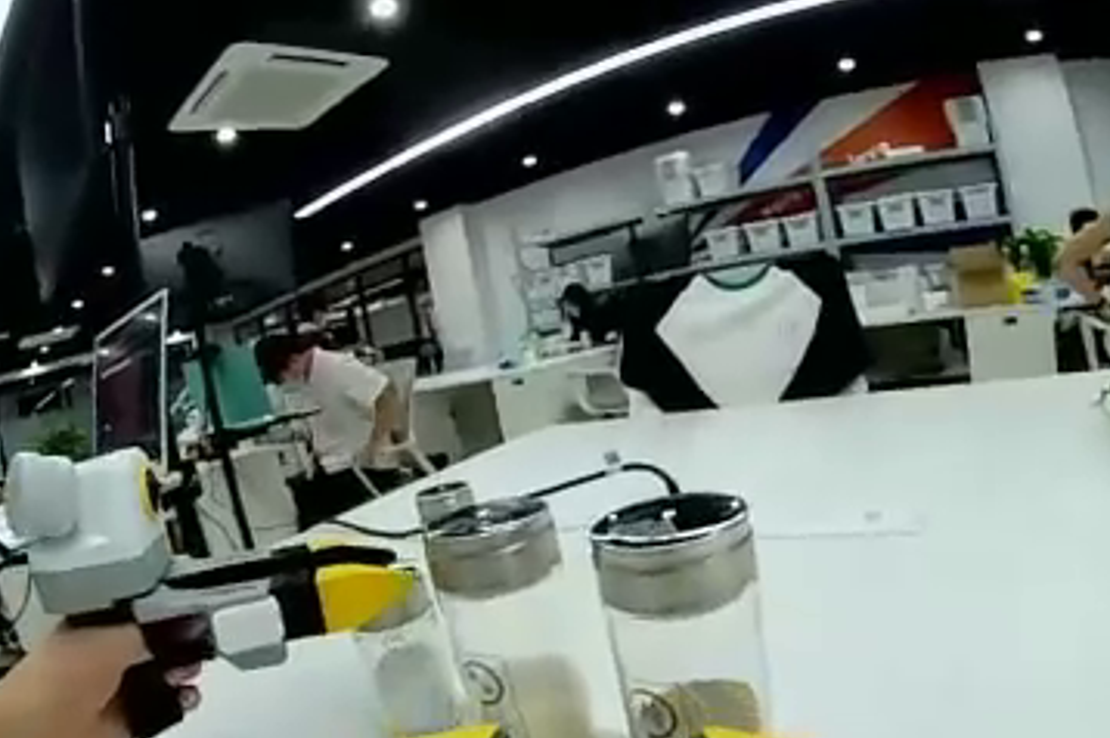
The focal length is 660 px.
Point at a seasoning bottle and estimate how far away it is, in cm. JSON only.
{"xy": [677, 556], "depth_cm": 19.2}
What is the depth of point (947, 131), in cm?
409.2
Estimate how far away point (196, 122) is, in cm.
271.1
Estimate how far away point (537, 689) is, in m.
0.250
